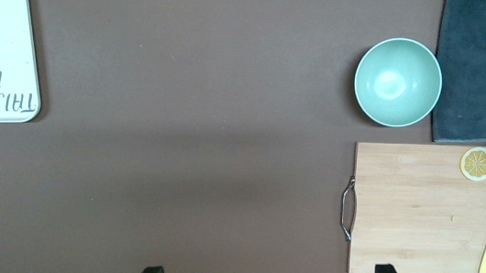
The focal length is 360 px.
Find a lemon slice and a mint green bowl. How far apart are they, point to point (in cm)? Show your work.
Lemon slice: at (477, 163), depth: about 59.4 cm
Mint green bowl: at (397, 82), depth: about 57.6 cm
Difference across the image: about 19.3 cm
Depth difference = 59.4 - 57.6 = 1.8 cm
Distance = sqrt(difference across the image^2 + depth difference^2) = sqrt(19.3^2 + 1.8^2) = 19.4 cm
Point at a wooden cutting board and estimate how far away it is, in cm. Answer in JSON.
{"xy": [422, 217], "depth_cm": 60.9}
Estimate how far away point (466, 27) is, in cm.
57.3
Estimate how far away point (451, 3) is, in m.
0.568
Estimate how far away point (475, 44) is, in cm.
57.7
